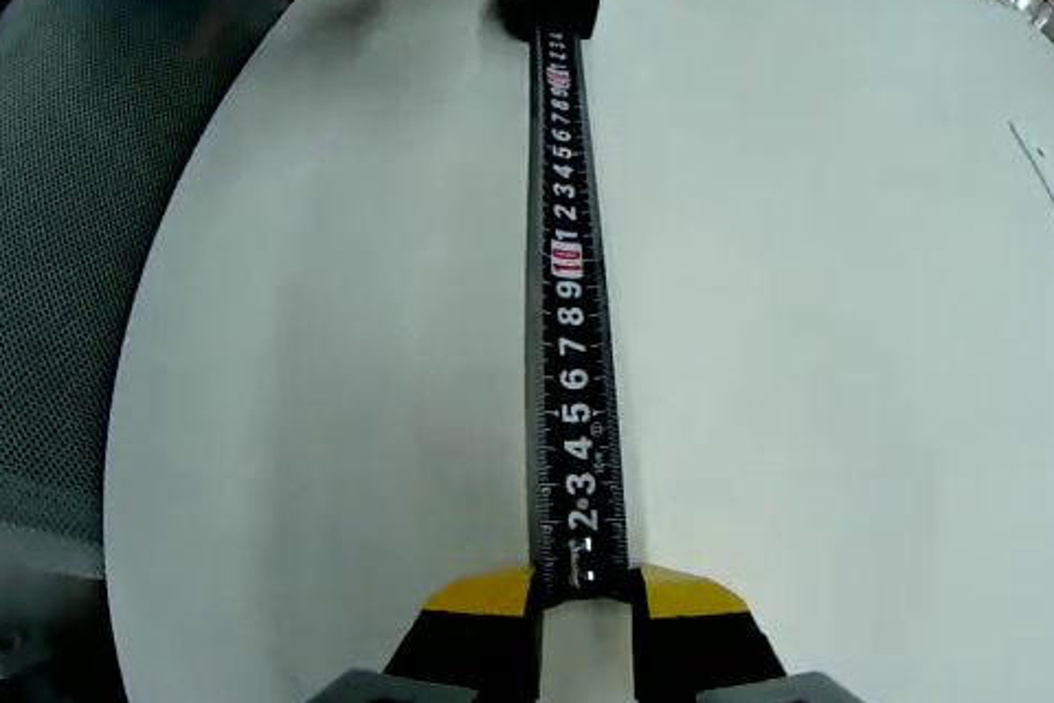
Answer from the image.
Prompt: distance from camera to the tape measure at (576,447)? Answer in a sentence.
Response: From the lens, the tape measure at (576,447) is about 12.3 cm away.

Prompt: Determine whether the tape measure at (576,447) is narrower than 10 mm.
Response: no

